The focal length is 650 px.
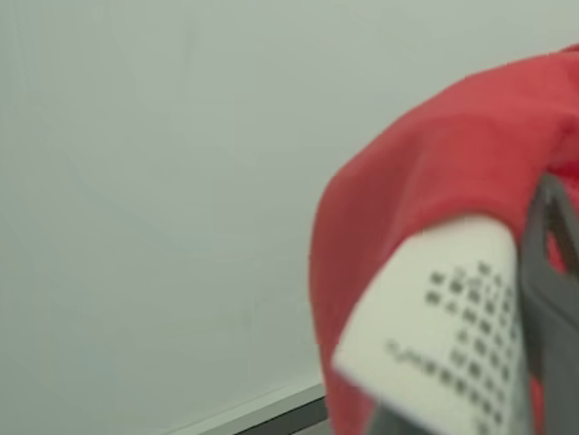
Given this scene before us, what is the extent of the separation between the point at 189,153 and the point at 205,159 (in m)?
0.015

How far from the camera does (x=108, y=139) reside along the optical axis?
0.549 m

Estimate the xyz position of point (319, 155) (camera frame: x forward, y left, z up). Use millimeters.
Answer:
(625, -28, 57)

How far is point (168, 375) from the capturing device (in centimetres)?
69.6

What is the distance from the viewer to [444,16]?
0.593 m

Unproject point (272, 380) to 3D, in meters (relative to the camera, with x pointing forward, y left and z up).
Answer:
(0.756, 0.012, -0.173)

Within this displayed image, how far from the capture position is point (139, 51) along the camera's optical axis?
1.709 feet

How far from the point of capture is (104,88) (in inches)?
20.72

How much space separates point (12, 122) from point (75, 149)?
0.045m

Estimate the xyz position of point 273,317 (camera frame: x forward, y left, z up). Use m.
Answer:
(0.710, 0.011, -0.101)

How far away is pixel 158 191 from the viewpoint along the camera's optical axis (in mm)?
588

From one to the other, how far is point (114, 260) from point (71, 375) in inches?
4.58

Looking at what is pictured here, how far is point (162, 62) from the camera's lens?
53.0 centimetres

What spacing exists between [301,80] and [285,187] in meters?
0.105

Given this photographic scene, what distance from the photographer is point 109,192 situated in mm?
573

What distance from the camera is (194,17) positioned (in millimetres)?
520
